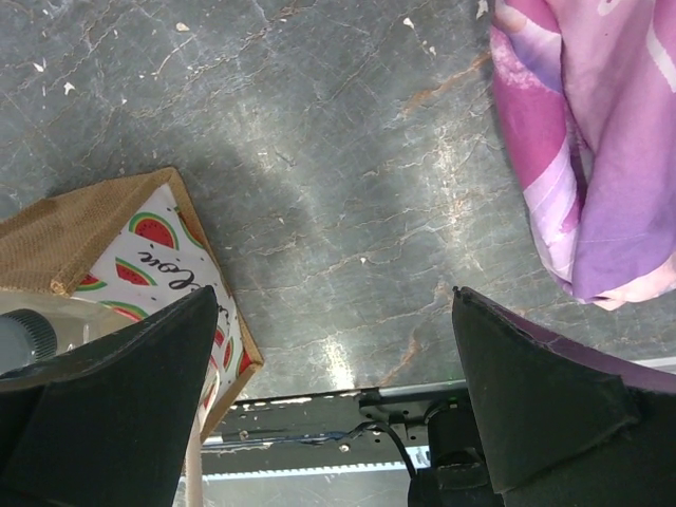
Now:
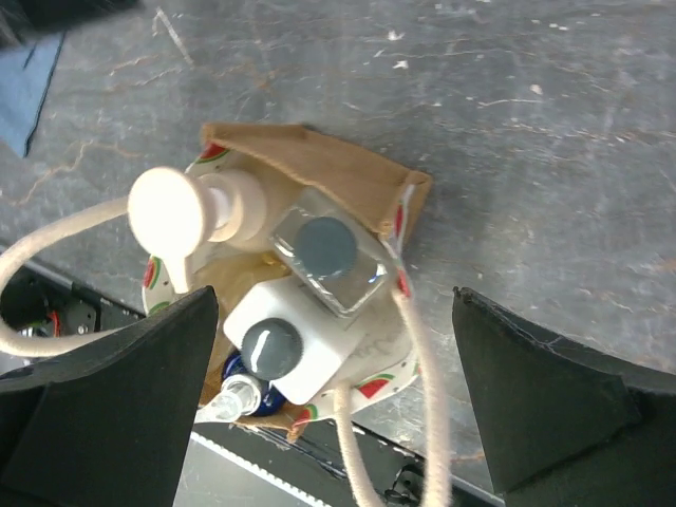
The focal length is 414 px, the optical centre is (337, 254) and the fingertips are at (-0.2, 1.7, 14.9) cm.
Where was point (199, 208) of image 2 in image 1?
out of view
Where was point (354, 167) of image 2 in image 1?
[86, 214]
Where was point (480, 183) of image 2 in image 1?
[213, 143]
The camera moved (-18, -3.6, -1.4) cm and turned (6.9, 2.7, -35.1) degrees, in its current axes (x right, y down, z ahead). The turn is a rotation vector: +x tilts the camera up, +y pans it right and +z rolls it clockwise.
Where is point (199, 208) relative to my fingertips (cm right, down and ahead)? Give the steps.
In image 1: out of view, so can't triangulate
Depth ≈ 20.2 cm
Right of the camera = (x - centre x) × depth / focal length = (199 - 337) × 20.2 / 414 = -6.7 cm
Down from the camera = (y - centre y) × depth / focal length = (208 - 254) × 20.2 / 414 = -2.2 cm
From the fingertips = (right, down, depth) - fingertips = (-6.7, -2.2, 20.2) - (-0.2, 1.7, 14.9) = (-6.5, -3.9, 5.3) cm
Would closing now pinch that exact spot? no
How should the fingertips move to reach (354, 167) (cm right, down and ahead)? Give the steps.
In image 1: (86, 214)
Lens distortion: small
Without the rotation = (86, 214) rotated by (-6.9, -2.7, 35.1) degrees = (121, 118)
Shift in x = 121 - 354 = -233 px
Pixels from centre = 121 - 337 = -216 px
Depth = (focal length × move right - pixels from centre × move ahead) / shift = (414 × (-18) - (-216) × (-1.4)) / (-233) = (-7452 - 302.4) / (-233) = -7754.4 / (-233) = 33.3 cm
Right of the camera = (x - centre x) × depth / focal length = (354 - 337) × 33.3 / 414 = 1.4 cm
Down from the camera = (y - centre y) × depth / focal length = (167 - 254) × 33.3 / 414 = -7.0 cm
From the fingertips = (right, down, depth) - fingertips = (1.4, -7.0, 33.3) - (-0.2, 1.7, 14.9) = (1.6, -8.7, 18.4) cm
Would closing now pinch that exact spot? no
